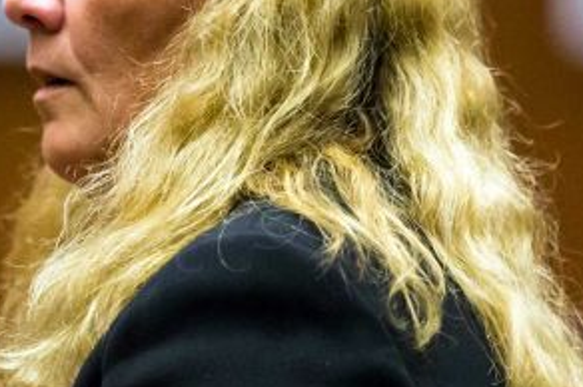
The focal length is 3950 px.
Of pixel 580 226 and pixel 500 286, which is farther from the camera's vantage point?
pixel 580 226

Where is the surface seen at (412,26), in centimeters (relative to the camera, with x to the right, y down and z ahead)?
(10, -14, 333)

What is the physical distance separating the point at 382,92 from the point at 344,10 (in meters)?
0.09

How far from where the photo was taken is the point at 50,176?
4.21 meters

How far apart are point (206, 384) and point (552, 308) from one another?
2.68ft

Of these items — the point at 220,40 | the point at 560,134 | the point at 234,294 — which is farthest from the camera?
the point at 560,134

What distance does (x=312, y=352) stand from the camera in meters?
2.67

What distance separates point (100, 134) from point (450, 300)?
0.55m

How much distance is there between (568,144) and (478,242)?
739 cm

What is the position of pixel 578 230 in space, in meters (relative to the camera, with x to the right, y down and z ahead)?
(0.76, 0.10, 10.50)

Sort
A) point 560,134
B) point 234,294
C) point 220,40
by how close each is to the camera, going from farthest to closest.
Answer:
point 560,134 → point 220,40 → point 234,294

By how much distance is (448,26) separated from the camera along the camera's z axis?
3.44 metres

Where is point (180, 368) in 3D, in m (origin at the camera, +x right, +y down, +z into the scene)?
(-0.07, 0.12, 2.68)

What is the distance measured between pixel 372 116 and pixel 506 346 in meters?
0.34

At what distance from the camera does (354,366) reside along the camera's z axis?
105 inches

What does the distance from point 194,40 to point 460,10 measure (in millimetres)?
319

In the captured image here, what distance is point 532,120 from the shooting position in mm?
10245

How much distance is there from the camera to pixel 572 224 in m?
10.5

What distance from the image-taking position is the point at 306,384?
265 cm

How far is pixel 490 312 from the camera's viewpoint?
3.04 meters

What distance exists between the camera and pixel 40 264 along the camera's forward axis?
159 inches

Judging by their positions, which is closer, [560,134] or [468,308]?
[468,308]
